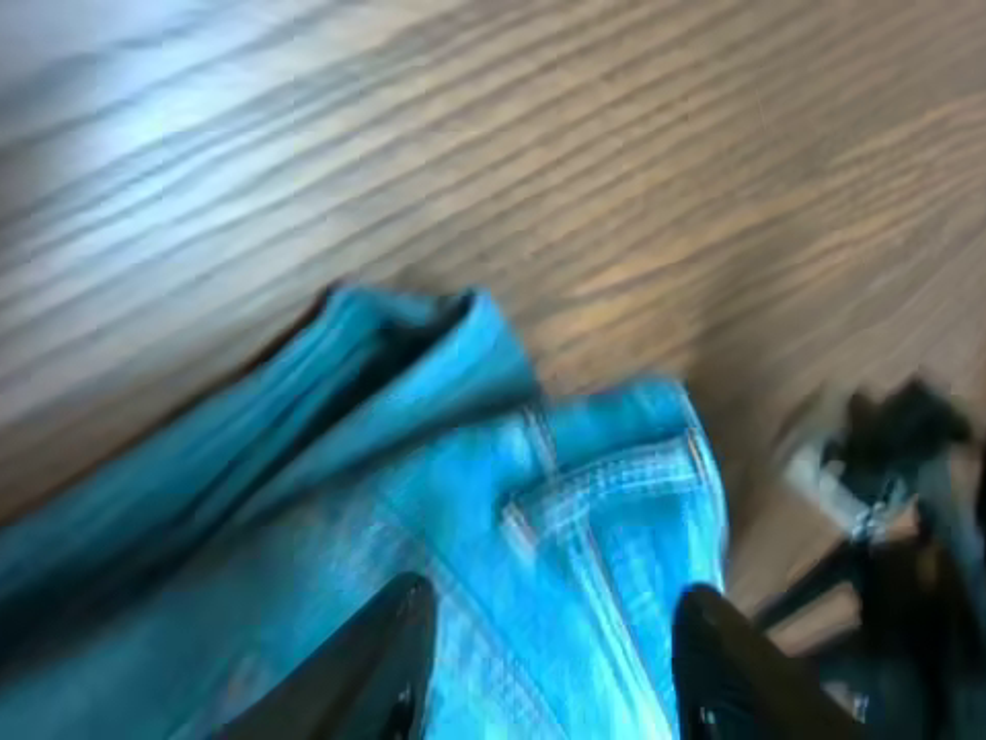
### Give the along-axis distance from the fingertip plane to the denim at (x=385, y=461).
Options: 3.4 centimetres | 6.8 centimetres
6.8 centimetres

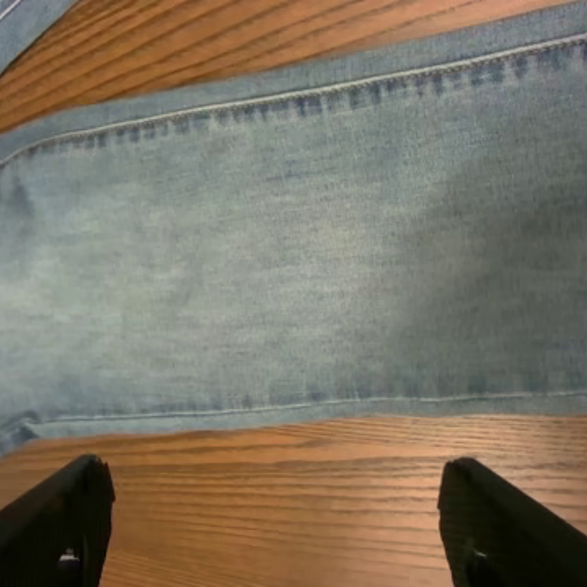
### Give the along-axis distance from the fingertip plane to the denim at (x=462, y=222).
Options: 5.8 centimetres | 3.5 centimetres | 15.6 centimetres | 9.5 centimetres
15.6 centimetres

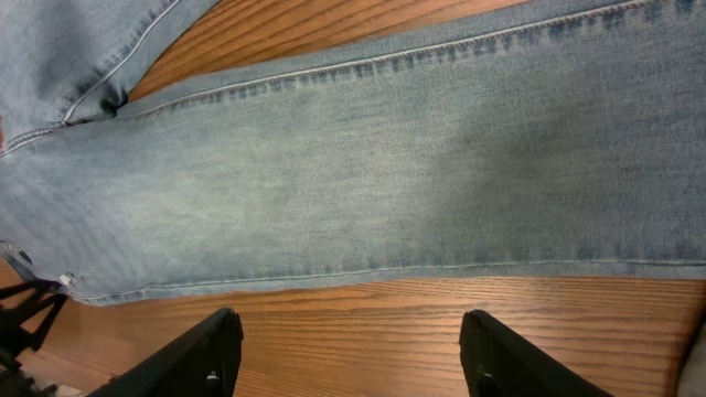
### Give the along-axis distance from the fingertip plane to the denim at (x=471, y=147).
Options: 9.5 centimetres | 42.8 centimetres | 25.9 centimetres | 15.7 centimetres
15.7 centimetres

